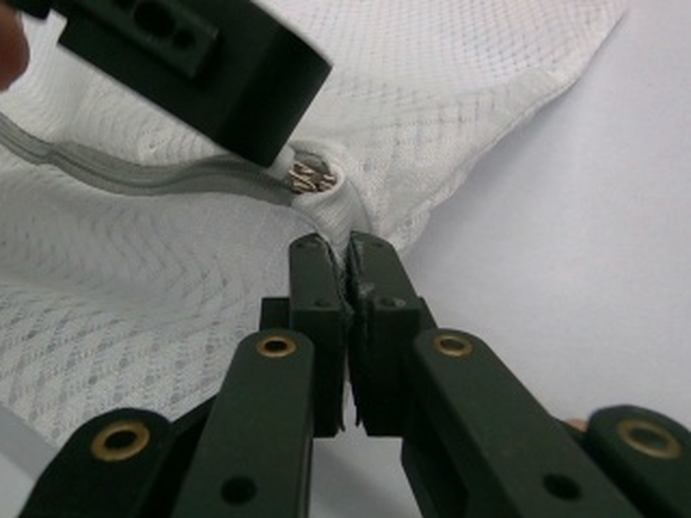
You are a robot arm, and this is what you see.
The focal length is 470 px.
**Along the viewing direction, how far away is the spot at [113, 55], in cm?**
7.0 cm, roughly.

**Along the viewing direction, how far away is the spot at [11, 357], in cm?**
11.8 cm, roughly.

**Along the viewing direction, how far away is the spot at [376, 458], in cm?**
12.2 cm, roughly.

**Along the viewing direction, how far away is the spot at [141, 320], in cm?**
13.2 cm, roughly.

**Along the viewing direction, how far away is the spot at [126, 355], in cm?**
12.0 cm, roughly.

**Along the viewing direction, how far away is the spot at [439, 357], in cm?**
7.0 cm, roughly.

